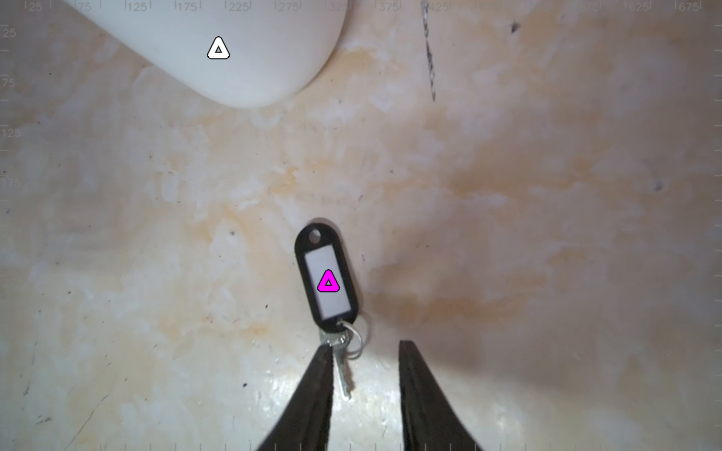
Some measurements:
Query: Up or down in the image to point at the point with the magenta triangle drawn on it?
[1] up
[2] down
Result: 1
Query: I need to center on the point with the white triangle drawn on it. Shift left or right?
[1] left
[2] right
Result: 1
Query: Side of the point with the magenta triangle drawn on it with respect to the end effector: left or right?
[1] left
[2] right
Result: 1
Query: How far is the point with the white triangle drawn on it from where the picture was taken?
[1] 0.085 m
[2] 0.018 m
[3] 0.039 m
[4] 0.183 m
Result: 1
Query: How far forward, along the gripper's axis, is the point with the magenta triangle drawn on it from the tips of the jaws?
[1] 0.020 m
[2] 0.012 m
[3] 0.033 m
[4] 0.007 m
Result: 3
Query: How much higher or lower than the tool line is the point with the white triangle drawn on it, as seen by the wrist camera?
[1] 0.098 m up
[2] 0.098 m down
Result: 1
